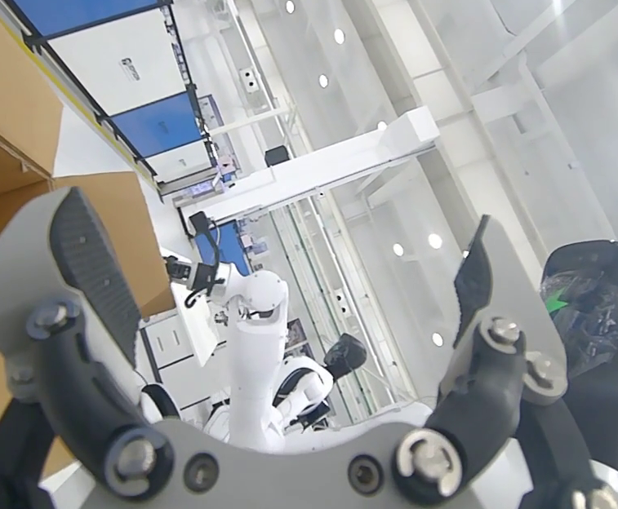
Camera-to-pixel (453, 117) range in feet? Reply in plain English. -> The camera is separated from pixel (453, 117) by 15.8 feet.
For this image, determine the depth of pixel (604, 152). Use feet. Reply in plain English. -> From the lens, pixel (604, 152) is about 13.1 feet away.
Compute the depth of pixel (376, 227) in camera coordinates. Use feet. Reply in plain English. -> Pixel (376, 227) sits 24.0 feet from the camera.
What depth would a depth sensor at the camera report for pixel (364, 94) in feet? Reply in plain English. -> From the lens, pixel (364, 94) is about 18.9 feet away.
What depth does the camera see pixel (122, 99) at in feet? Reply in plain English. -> The camera is separated from pixel (122, 99) by 11.4 feet.
